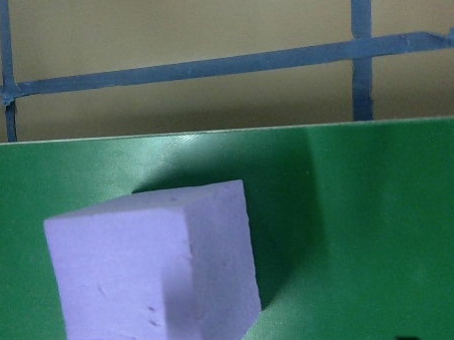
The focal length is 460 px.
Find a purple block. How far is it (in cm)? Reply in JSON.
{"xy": [157, 287], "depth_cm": 16.1}
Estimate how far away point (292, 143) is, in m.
0.194
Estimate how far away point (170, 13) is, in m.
0.284
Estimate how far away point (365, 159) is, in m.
0.185
